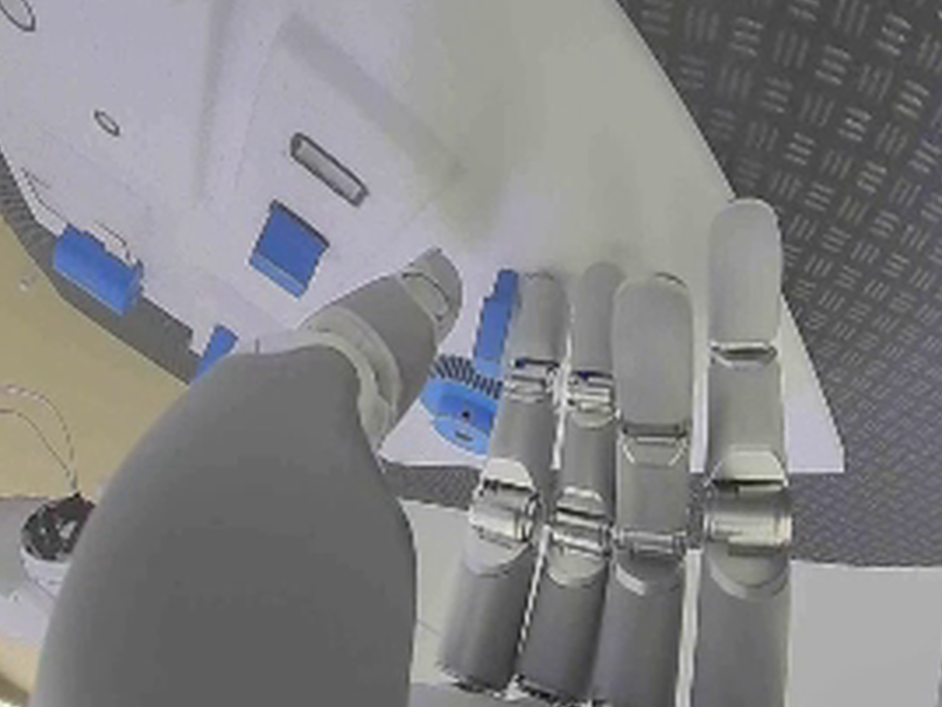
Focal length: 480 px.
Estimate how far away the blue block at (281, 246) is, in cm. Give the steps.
Physical size: about 2.0 cm
Edge pixels: (261, 236), (317, 264)
Apparent size = sqrt((317 - 261)^2 + (264 - 236)^2) = 63 px
Distance = focal length * physical size / apparent size = 480 * 2.0 / 63 = 15.2 cm
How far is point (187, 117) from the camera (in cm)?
12.7
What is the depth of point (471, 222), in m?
0.133
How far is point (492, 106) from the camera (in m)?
0.099
